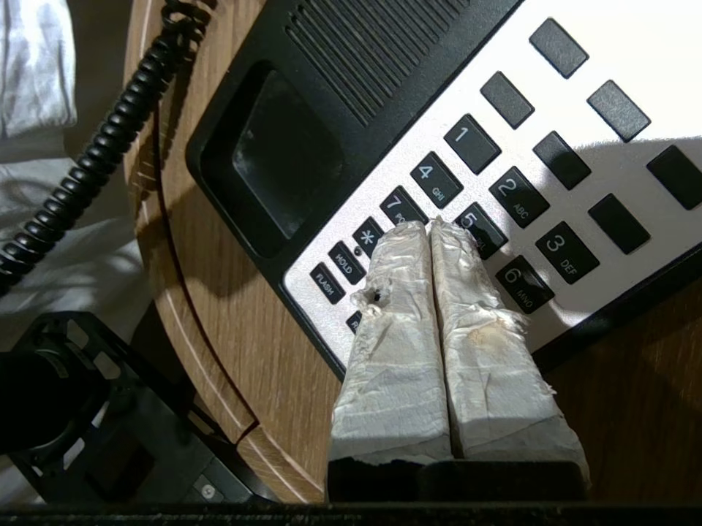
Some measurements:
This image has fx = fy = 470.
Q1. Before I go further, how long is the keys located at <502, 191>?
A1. 1.5 centimeters

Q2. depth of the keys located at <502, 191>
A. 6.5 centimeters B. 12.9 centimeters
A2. B

